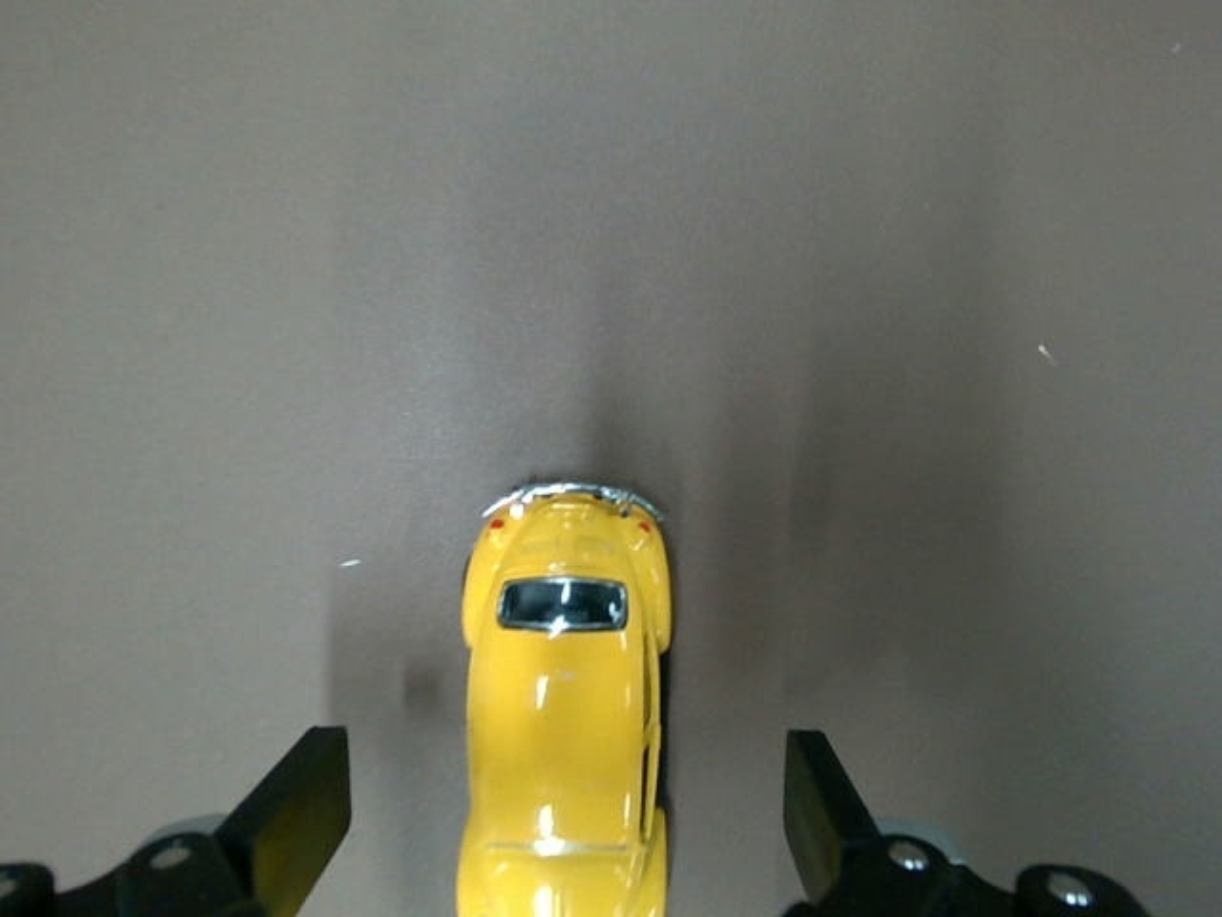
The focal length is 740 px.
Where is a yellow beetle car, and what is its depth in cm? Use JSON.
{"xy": [566, 591], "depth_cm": 14.6}
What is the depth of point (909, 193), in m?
0.170
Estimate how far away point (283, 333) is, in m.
0.175
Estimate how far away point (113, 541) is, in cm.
17.7
